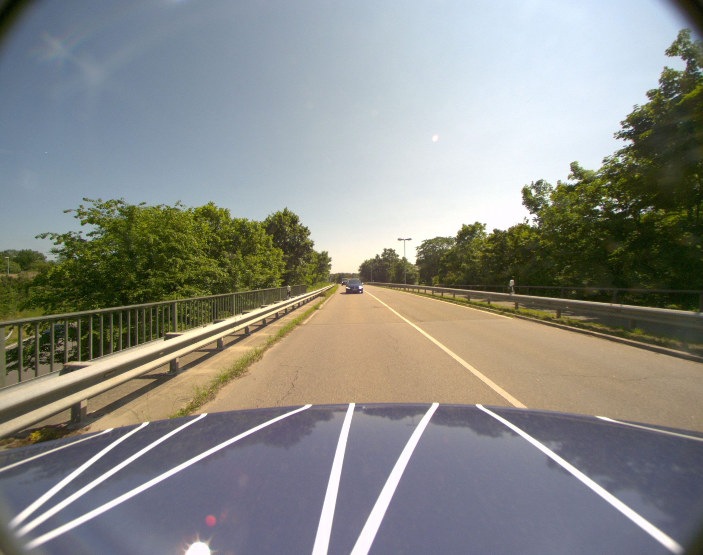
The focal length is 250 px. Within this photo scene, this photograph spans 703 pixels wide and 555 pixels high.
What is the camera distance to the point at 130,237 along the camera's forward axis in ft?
33.6

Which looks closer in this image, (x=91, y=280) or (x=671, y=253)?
(x=671, y=253)

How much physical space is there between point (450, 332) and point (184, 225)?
1159 centimetres

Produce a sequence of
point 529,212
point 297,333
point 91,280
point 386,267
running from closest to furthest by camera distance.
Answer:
1. point 297,333
2. point 91,280
3. point 529,212
4. point 386,267

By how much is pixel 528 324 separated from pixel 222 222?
16412 mm

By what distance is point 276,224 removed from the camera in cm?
2367

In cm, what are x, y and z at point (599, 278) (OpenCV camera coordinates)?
(1269, -8, 1270)

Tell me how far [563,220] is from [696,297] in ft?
20.3

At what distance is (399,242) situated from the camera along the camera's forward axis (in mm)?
30535

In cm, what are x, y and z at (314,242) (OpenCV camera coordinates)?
(-392, -381, 2497)

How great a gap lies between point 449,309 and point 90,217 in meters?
15.3

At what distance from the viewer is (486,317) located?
10.3 m

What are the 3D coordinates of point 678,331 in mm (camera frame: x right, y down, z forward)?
(6131, 959, 4644)

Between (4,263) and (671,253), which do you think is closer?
(671,253)

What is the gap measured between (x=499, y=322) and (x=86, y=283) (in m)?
15.7

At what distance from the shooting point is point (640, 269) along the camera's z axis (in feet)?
32.6

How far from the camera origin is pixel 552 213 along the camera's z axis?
13.6 meters

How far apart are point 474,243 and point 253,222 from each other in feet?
74.8

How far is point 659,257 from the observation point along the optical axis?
9113 millimetres

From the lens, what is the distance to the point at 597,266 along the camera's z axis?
435 inches

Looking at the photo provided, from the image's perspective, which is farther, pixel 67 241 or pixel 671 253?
pixel 67 241

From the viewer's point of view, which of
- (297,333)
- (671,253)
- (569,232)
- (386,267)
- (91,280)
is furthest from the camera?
(386,267)

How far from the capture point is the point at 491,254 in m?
19.9
